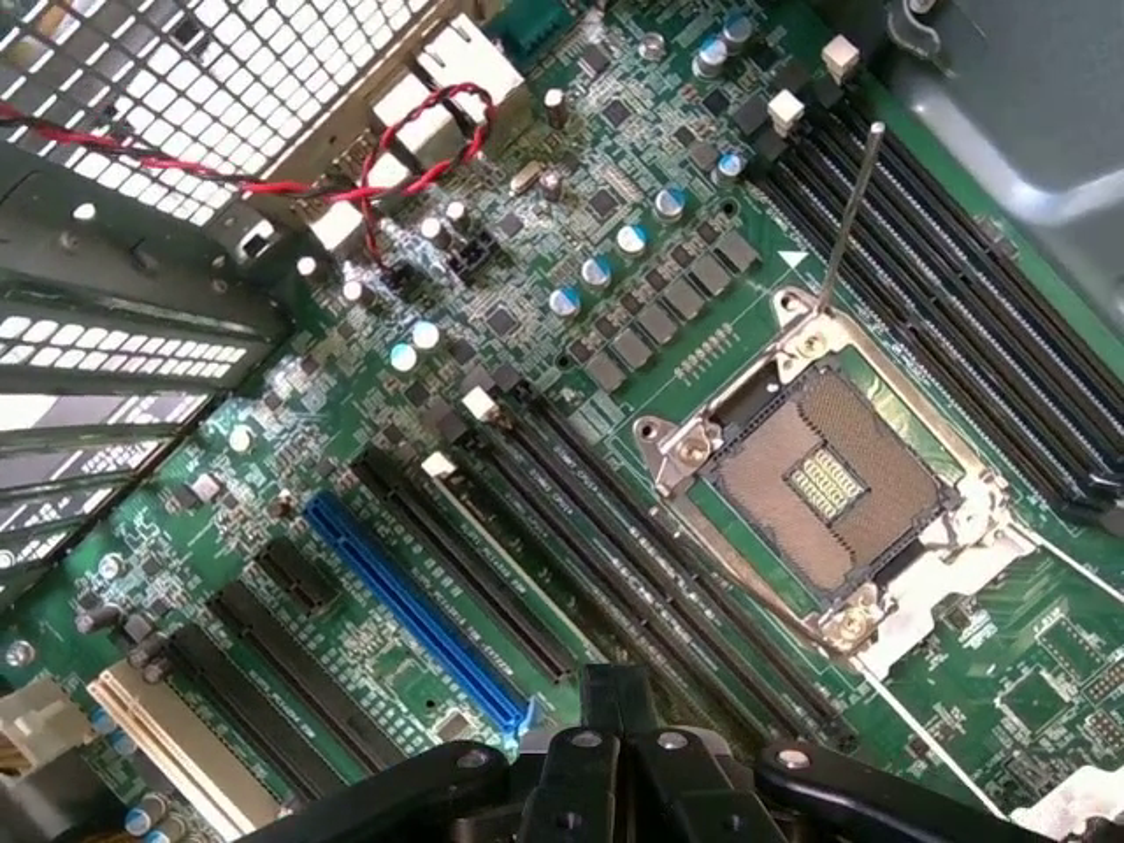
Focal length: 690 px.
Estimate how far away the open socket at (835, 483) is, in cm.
20.3
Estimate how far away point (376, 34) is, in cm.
16.2
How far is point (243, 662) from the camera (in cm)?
21.6
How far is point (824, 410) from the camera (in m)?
0.203
